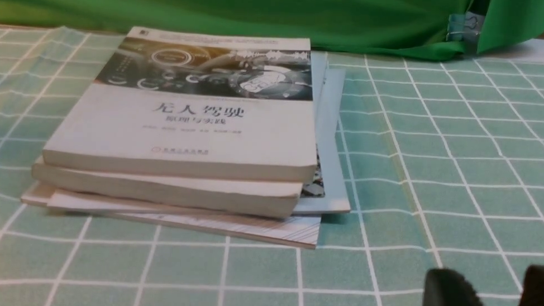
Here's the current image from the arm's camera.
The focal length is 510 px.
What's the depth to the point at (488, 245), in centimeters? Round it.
Around 32 centimeters.
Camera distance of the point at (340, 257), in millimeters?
Around 310 millimeters.
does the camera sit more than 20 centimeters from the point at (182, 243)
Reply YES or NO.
YES.
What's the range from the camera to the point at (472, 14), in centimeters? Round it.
Around 52 centimeters.
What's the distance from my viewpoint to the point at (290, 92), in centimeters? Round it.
Around 40 centimeters.
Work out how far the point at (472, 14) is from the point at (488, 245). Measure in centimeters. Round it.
Around 29 centimeters.
